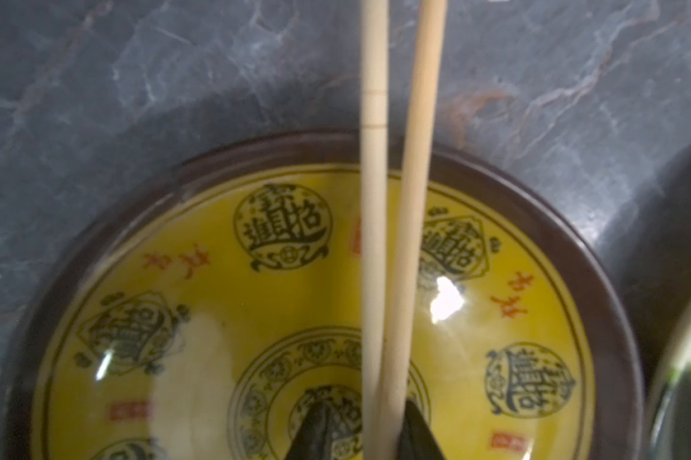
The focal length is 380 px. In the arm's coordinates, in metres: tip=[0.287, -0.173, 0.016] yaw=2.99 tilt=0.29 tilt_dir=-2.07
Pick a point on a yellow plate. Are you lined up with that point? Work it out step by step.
Yellow plate: pixel (607, 299)
Spot straight below the gripper: (362, 416)
Gap right in the picture ≈ 0.055 m
Gap up in the picture ≈ 0.032 m
Picture right, in the arm's axes = (cos(yaw), sin(yaw)) = (cos(2.99), sin(2.99)) = (-0.989, 0.151)
Picture up, in the arm's axes = (-sin(yaw), cos(yaw)) = (-0.151, -0.989)
Move = gap right * picture right + gap up * picture up = 0.055 * (-0.989, 0.151) + 0.032 * (-0.151, -0.989) = (-0.059, -0.023) m
Target = tip + move = (0.287, -0.173) + (-0.059, -0.023) = (0.228, -0.196) m
Distance to move = sqrt((-0.059)^2 + (-0.023)^2) = 0.063 m
Lined up (within 0.02 m)? 0.063 >= 0.02, so no
